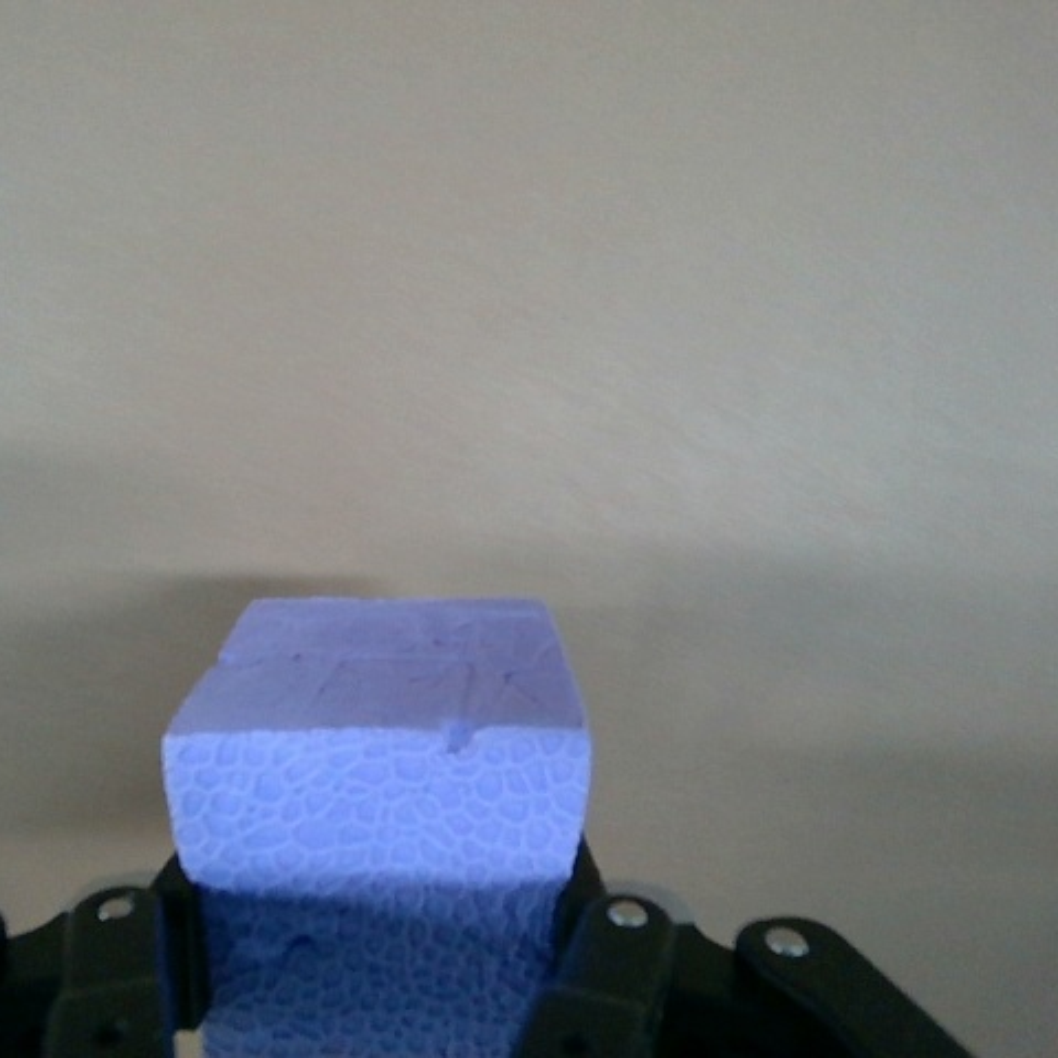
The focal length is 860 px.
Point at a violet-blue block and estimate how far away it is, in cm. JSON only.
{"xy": [380, 759], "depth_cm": 11.7}
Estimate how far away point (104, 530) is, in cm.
22.4
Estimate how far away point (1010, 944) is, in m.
0.286
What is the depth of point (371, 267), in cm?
22.9
